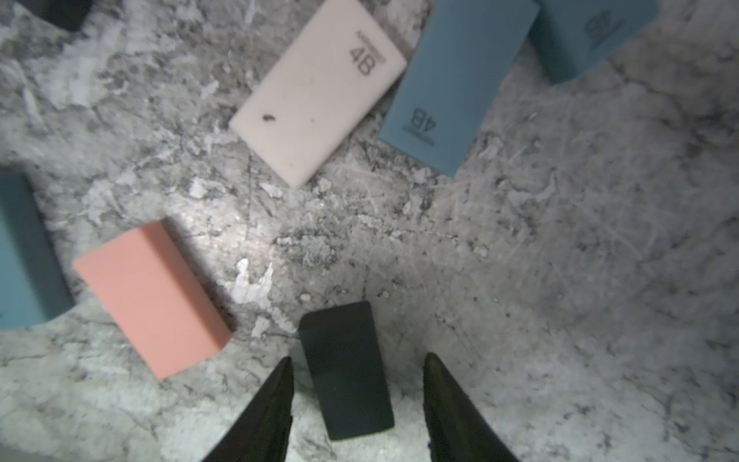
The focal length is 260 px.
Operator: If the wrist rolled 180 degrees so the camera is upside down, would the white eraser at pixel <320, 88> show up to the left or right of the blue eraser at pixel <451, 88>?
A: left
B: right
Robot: B
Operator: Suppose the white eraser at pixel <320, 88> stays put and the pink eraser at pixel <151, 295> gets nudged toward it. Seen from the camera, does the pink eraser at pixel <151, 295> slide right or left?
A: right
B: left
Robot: A
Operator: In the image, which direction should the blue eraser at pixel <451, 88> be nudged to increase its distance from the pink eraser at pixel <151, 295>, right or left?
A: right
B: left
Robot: A
